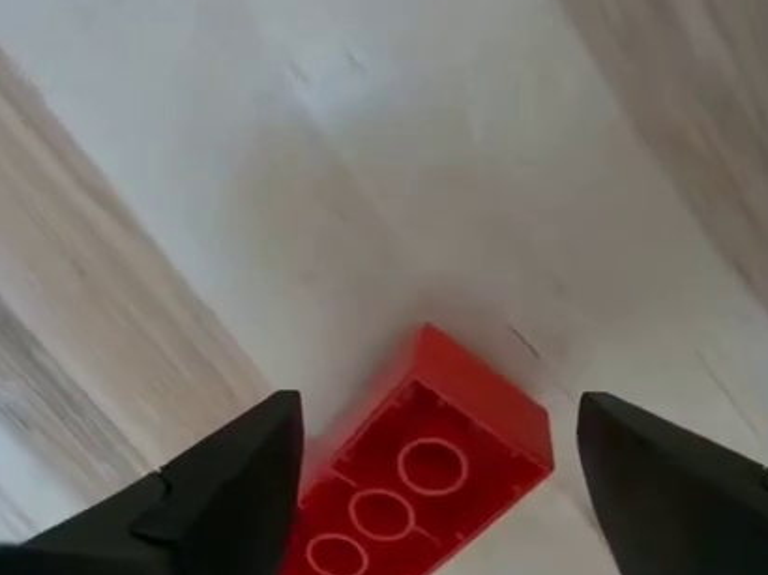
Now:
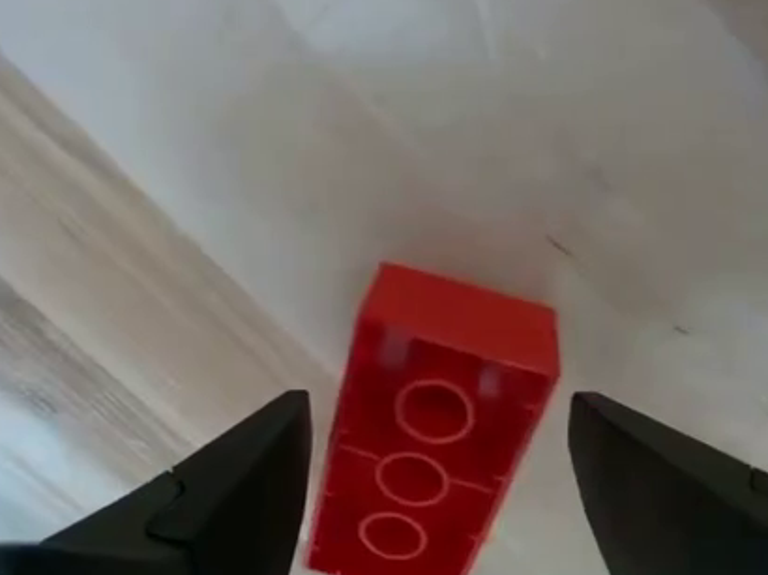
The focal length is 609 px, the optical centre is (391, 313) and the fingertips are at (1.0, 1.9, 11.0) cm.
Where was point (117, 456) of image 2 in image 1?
[82, 475]
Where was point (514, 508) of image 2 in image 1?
[453, 565]
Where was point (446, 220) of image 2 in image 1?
[428, 304]
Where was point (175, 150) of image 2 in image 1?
[191, 209]
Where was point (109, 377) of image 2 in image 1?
[90, 404]
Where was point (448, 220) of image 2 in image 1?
[429, 304]
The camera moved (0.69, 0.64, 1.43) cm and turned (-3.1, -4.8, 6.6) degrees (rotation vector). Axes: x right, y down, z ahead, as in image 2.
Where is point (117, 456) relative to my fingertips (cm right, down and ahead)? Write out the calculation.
In image 1: (82, 475)
Lens distortion: small
Without the rotation = (82, 475) rotated by (3.1, 4.8, -6.6) degrees = (165, 465)
Parallax in x = 165 - 117 = 48 px
Pixels from centre = 165 - 391 = -226 px
Depth = (focal length · move right - pixels from centre · move ahead) / parallax = (609 · 0.69 - (-226) · 1.43) / 48 = (420.21 - (-323.18)) / 48 = 743.39 / 48 = 15.5 cm
Right of the camera = (x - centre x) · depth / focal length = (117 - 391) · 15.5 / 609 = -7.0 cm
Down from the camera = (y - centre y) · depth / focal length = (456 - 313) · 15.5 / 609 = 3.6 cm
Offset = (right, down, depth) - fingertips = (-7.0, 3.6, 15.5) - (1.0, 1.9, 11.0) = (-8.0, 1.7, 4.5) cm
Would the fingertips close on that exact spot? no
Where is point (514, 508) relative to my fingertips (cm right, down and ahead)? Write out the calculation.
In image 1: (453, 565)
Lens distortion: small
Without the rotation = (453, 565) rotated by (3.1, 4.8, -6.6) degrees = (530, 519)
Parallax in x = 530 - 514 = 16 px
Pixels from centre = 530 - 391 = 139 px
Depth = (focal length · move right - pixels from centre · move ahead) / parallax = (609 · 0.69 - 139 · 1.43) / 16 = (420.21 - 198.77) / 16 = 221.44 / 16 = 13.8 cm
Right of the camera = (x - centre x) · depth / focal length = (514 - 391) · 13.8 / 609 = 2.8 cm
Down from the camera = (y - centre y) · depth / focal length = (508 - 313) · 13.8 / 609 = 4.4 cm
Offset = (right, down, depth) - fingertips = (2.8, 4.4, 13.8) - (1.0, 1.9, 11.0) = (1.8, 2.5, 2.8) cm
Would the fingertips close on that exact spot? no
